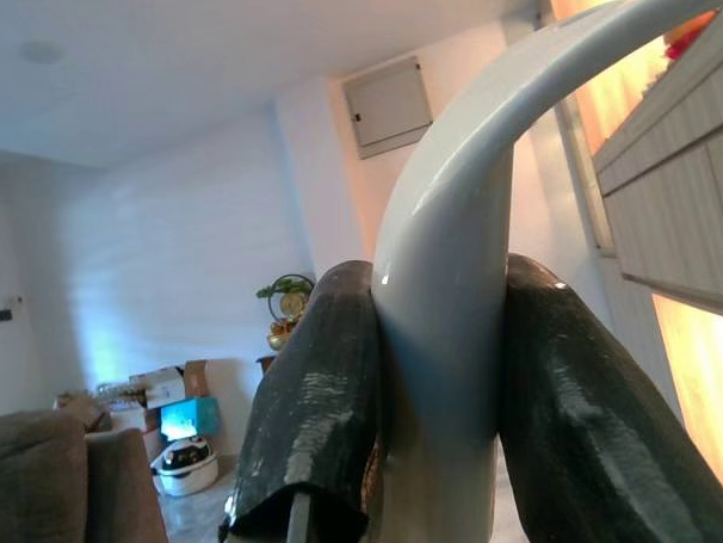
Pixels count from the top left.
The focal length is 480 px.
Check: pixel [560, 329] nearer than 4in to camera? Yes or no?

yes

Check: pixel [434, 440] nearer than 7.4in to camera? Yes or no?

yes

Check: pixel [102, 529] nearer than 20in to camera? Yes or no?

no

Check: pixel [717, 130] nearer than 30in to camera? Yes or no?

no

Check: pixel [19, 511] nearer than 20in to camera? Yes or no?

no

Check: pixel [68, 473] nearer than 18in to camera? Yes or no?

no

